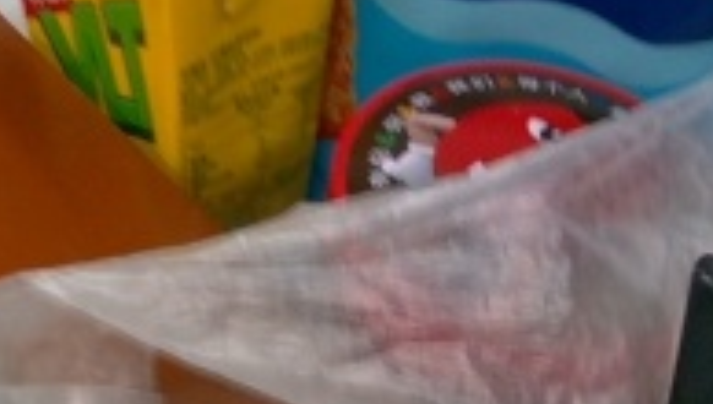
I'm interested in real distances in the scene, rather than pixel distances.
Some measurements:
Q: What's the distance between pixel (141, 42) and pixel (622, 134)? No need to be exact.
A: 3 inches
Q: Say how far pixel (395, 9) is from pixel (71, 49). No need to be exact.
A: 3 inches
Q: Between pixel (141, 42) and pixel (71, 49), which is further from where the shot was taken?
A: pixel (71, 49)
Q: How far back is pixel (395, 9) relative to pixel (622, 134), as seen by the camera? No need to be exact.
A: 1 inch
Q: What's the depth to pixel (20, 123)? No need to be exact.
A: 6 inches
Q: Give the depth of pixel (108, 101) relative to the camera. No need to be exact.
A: 7 inches
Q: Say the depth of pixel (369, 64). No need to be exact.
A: 7 inches
